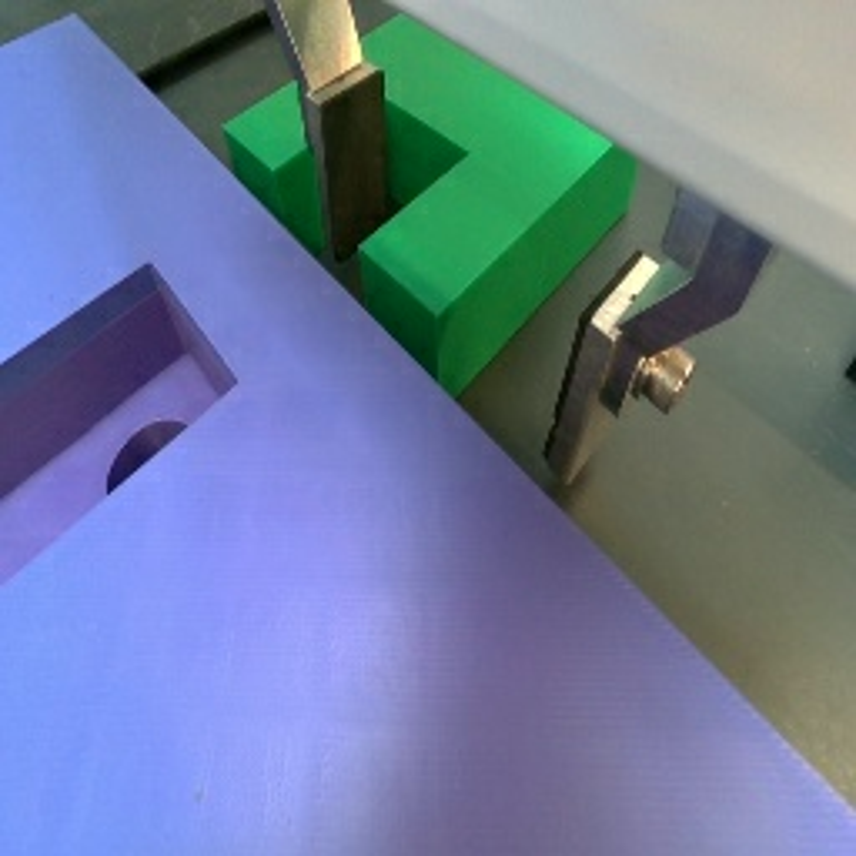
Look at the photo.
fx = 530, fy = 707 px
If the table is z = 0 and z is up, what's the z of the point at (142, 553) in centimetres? 5.3 cm
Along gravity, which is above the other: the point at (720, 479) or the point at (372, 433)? The point at (372, 433)
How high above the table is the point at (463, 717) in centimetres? 5.4 cm
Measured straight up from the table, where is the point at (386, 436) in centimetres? 5.4 cm
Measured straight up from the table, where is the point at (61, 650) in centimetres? 5.3 cm
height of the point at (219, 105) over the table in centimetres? 0.0 cm
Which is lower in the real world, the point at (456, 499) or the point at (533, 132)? The point at (533, 132)
